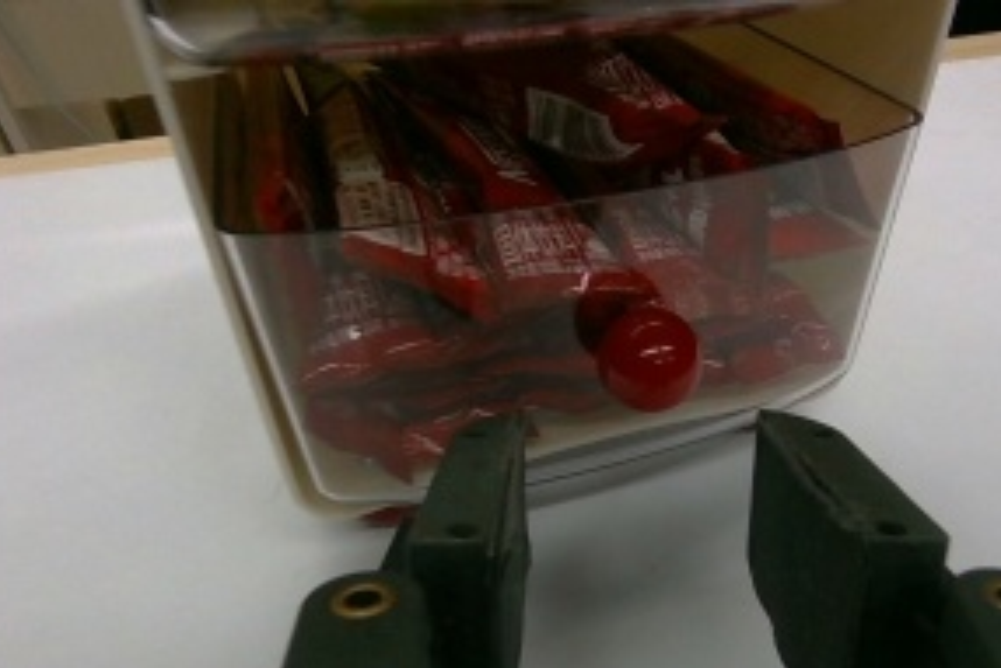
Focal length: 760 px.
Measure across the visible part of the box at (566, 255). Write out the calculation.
Physical size ≈ 12.6 cm
Edge pixels: (211, 255), (883, 255)
Size in pixels = 883 - 211 = 672 px
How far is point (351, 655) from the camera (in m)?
0.062
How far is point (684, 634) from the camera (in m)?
0.152
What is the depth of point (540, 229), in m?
0.132
